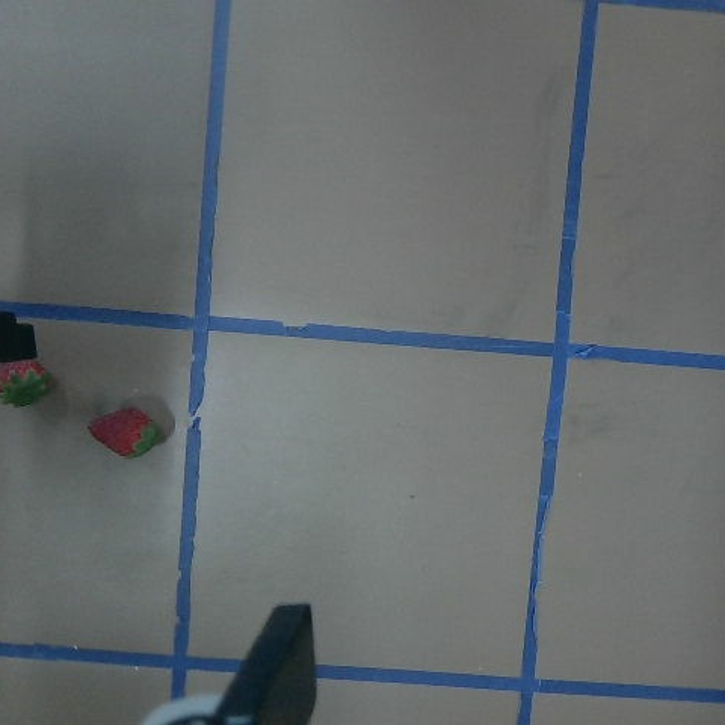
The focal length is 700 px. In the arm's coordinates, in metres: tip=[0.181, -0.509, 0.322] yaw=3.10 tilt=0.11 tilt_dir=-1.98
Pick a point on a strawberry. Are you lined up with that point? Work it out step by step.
Strawberry: pixel (21, 381)
Spot straight below the gripper: (474, 446)
Offset right in the image ≈ -0.287 m
Offset up in the image ≈ 0.052 m
Image right, in the arm's axes = (cos(yaw), sin(yaw)) = (cos(3.10), sin(3.10)) = (-0.999, 0.042)
Image up, in the arm's axes = (-sin(yaw), cos(yaw)) = (-0.042, -0.999)
Move = offset right × image right + offset up × image up = -0.287 × (-0.999, 0.042) + 0.052 × (-0.042, -0.999) = (0.285, -0.064) m
Goal = tip + move = (0.181, -0.509) + (0.285, -0.064) = (0.466, -0.573) m
Length of the move = √(0.285² + (-0.064)²) = 0.292 m
Lined up (within 0.02 m)? 0.292 ≥ 0.02, so no
